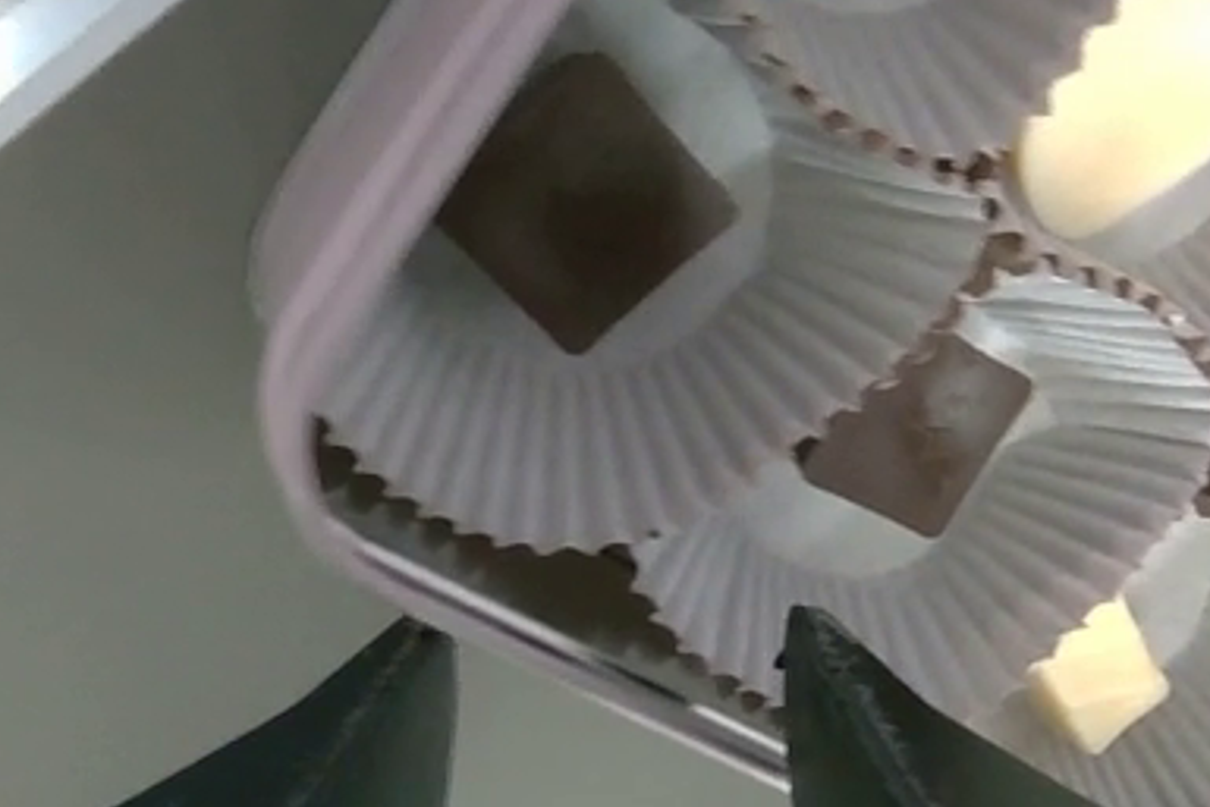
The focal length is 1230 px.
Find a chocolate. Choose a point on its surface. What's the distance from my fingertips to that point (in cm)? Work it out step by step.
Where the fingertips would meet: at (614, 640), depth ≈ 14.9 cm
Chocolate: at (579, 205), depth ≈ 14.9 cm
Ahead = object depth - fingertip depth = 14.9 - 14.9 = 0.0 cm
Right of the fingertips ≈ -0.4 cm
Down from the fingertips ≈ -5.3 cm
Total distance = √(ahead² + right² + down²) = √(0.0² + (-0.4)² + (-5.3)²) = 5.3 cm
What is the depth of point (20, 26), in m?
0.145
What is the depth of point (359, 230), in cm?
11.3
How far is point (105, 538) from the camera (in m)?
0.172
